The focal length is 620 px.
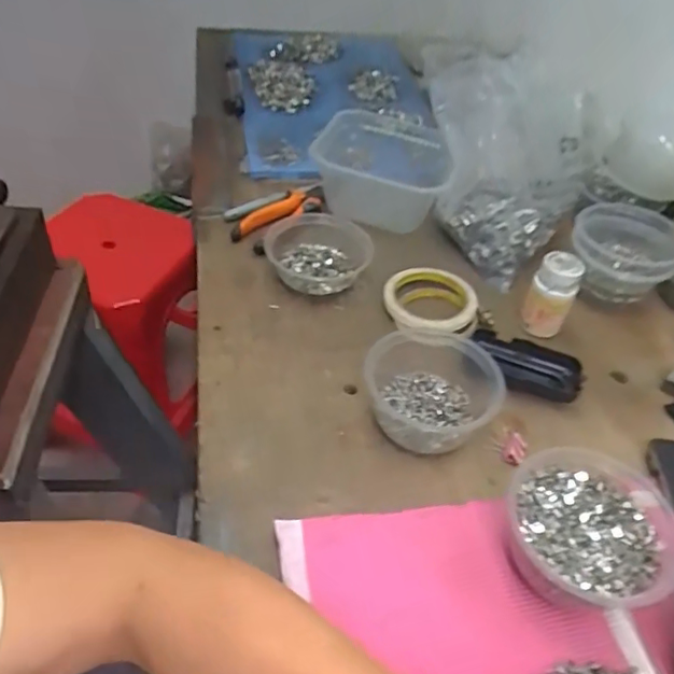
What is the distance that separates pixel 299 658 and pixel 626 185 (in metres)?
0.688

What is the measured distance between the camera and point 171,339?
57.29 inches

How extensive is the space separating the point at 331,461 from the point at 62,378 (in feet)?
1.594

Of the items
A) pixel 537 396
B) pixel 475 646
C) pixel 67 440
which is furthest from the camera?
pixel 67 440

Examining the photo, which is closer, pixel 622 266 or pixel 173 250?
pixel 622 266

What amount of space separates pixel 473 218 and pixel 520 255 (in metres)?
0.069

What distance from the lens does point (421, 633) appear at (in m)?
0.419

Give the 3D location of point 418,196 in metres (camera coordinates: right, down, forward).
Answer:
(0.097, -0.167, 0.737)

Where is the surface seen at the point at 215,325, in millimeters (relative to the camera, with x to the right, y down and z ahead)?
(-120, -11, 616)

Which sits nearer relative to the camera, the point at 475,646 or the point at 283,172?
the point at 475,646

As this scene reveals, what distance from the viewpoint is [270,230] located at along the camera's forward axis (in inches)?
27.76

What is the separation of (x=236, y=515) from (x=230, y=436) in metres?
0.073

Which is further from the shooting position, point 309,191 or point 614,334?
point 309,191

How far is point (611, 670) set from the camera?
404mm

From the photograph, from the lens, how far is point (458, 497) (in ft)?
1.646

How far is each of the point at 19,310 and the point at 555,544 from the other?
1.985 feet

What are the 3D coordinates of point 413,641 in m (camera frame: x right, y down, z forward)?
(0.052, 0.204, 0.416)

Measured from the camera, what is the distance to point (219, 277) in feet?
2.184

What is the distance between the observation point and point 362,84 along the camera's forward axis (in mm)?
1029

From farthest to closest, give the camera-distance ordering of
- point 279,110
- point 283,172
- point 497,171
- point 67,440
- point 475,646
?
point 67,440, point 279,110, point 283,172, point 497,171, point 475,646

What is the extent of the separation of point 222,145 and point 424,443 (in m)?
0.528

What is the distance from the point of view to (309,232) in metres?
0.692

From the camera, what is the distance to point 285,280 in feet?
2.190
